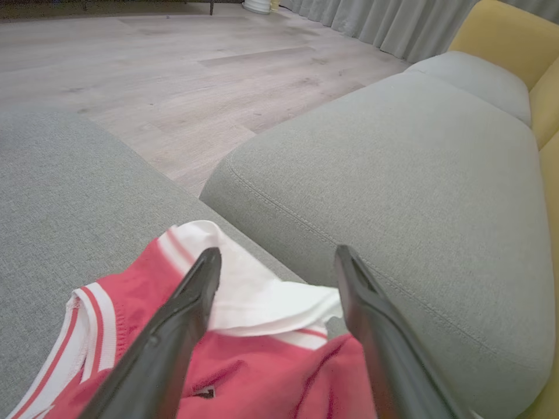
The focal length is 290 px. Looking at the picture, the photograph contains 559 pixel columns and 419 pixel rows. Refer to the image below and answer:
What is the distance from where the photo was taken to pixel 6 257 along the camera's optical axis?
0.210m

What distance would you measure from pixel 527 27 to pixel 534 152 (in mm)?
1606

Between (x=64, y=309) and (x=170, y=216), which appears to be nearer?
(x=64, y=309)

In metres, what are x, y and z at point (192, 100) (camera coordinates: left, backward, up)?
(0.385, -1.299, 0.481)

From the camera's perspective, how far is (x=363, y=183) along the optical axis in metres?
0.450

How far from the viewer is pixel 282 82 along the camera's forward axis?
1731 millimetres

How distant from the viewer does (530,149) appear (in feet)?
2.766

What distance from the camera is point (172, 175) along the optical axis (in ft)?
2.980

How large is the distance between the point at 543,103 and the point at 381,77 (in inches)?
49.03

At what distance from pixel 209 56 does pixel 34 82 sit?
0.930 meters

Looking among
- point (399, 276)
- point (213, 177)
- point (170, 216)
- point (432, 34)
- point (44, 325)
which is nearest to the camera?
point (44, 325)

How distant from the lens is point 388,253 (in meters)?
0.374

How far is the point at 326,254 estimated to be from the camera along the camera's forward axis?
15.23 inches

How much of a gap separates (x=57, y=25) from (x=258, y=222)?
1958 mm

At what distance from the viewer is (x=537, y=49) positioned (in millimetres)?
1827

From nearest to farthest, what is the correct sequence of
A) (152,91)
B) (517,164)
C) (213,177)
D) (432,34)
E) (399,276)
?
(399,276) < (213,177) < (517,164) < (152,91) < (432,34)

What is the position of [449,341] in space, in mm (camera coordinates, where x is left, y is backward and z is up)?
(-206, -334, -159)

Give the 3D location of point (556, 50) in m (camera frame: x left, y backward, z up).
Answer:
(-1.693, -1.769, 0.977)

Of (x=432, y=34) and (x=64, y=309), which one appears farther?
(x=432, y=34)

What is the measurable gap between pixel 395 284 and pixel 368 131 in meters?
0.335

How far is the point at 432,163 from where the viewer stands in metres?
0.540

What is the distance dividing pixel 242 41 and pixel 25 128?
2078 mm

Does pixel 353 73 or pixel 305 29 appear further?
pixel 305 29
